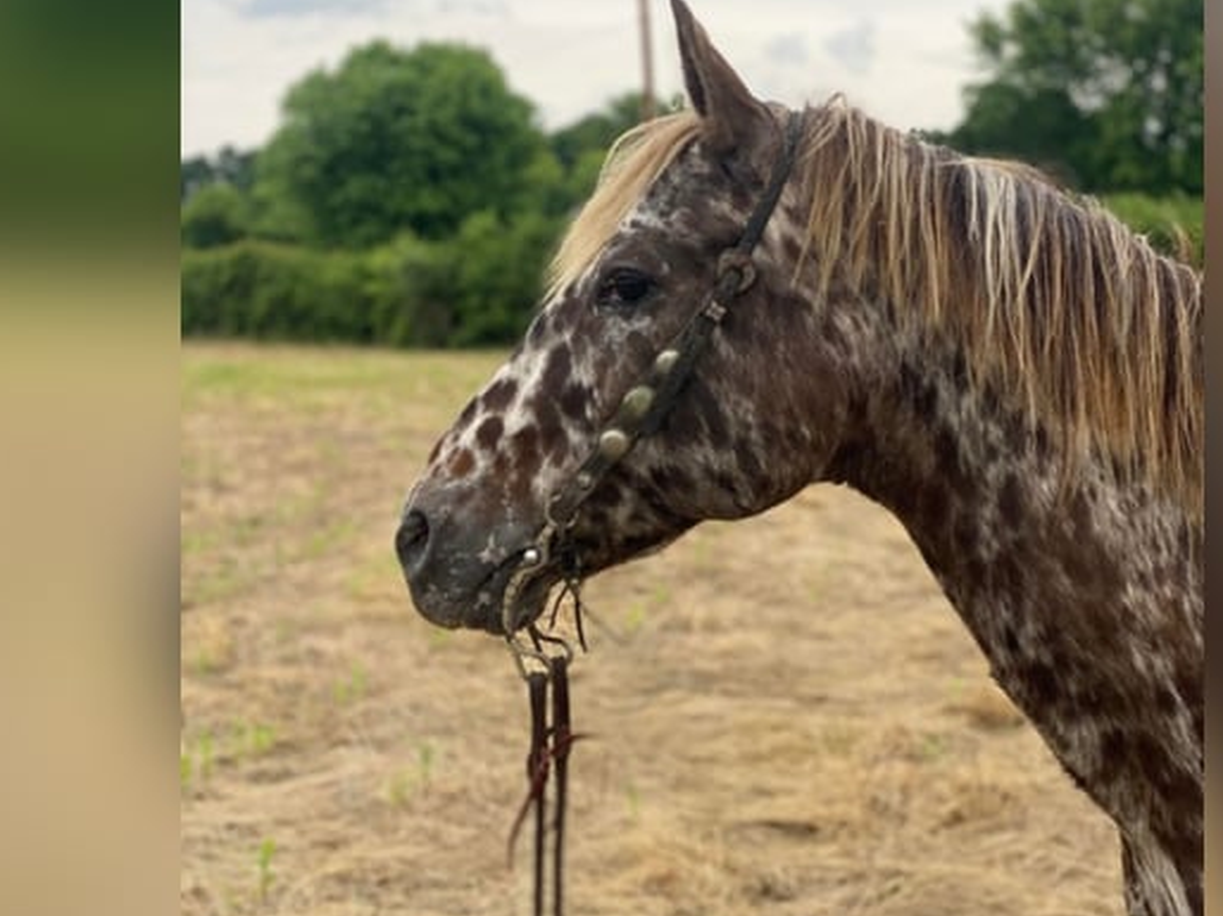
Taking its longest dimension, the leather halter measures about 0.71 meters.
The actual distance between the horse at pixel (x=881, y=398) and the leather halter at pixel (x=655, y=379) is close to 0.27 meters.
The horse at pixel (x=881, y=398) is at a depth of 2.19 meters.
